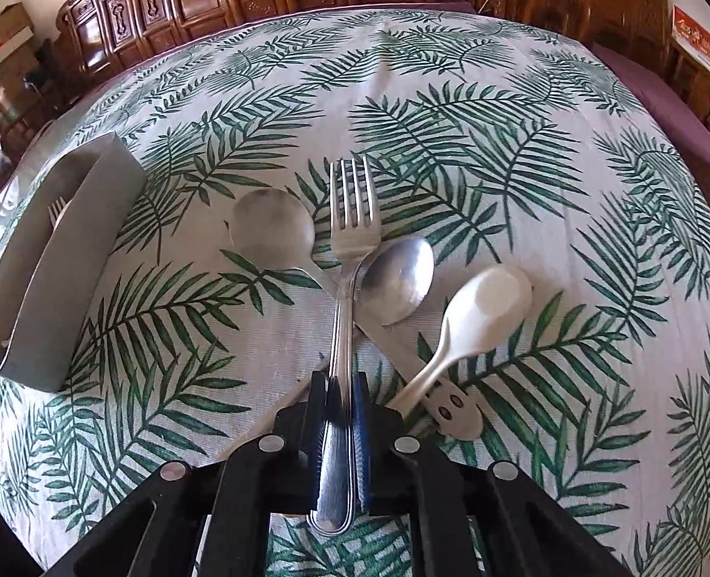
straight-line distance the smaller metal spoon near 399,276 to the white plastic spoon near 489,302 (inches) = 1.7
camera range to the smaller metal spoon near 399,276 (inches) = 5.7
the large metal spoon near 273,229 vs the white plastic spoon near 489,302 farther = large metal spoon
the spot at 229,140 or the metal fork near 353,214 nearer camera = metal fork near 353,214
Euclidean the metal fork near 353,214–the large metal spoon near 273,229 (inches) = 1.7
farther target (the spot at 406,198, the spot at 505,407) = spot at 406,198
the spot at 101,407 distance from lens (inches) = 5.3
